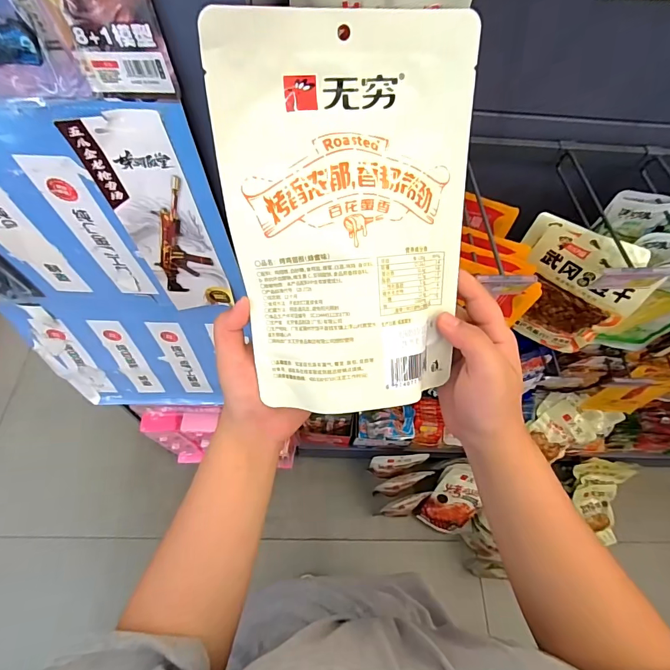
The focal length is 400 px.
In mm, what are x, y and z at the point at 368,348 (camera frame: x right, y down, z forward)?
(23, 9, 275)

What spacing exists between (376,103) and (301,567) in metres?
1.257

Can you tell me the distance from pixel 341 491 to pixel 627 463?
868 mm

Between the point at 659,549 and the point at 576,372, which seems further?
the point at 659,549

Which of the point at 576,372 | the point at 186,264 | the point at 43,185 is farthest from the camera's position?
the point at 576,372

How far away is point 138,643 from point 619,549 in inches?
69.34

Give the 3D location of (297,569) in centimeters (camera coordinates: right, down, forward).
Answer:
(-11.2, 68.7, 118.5)

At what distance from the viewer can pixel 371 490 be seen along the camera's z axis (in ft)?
4.165

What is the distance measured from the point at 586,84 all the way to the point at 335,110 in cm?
58.9

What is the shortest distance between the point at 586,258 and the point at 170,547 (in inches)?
24.54

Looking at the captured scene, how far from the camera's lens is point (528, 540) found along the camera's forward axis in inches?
11.85

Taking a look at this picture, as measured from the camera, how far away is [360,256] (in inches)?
10.28

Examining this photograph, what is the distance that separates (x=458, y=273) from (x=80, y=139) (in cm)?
30.8

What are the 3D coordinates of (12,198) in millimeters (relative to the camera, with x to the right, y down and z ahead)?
(-312, -133, 386)

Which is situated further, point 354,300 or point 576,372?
point 576,372

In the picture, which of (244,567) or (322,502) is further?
(322,502)

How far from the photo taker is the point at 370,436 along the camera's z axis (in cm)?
115.2

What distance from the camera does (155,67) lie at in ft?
0.888

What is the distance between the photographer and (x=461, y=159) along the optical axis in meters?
0.278

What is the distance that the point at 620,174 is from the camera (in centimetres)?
68.6

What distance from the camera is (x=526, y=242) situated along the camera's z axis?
0.635 m

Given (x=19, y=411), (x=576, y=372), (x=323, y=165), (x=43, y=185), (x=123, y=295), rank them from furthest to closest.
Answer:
(x=19, y=411)
(x=576, y=372)
(x=123, y=295)
(x=43, y=185)
(x=323, y=165)

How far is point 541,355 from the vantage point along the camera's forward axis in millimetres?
870
